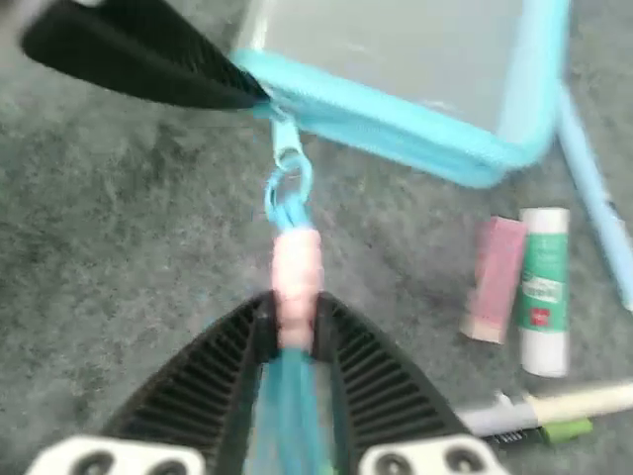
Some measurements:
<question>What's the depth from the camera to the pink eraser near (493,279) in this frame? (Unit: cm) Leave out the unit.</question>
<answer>21.0</answer>
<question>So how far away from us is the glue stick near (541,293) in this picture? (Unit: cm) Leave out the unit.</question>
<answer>21.3</answer>
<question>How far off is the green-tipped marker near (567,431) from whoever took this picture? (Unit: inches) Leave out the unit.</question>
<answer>8.8</answer>
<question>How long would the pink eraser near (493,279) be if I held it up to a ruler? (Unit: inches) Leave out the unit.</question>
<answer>2.3</answer>
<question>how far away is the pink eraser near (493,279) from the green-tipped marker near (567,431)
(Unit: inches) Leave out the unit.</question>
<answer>3.5</answer>
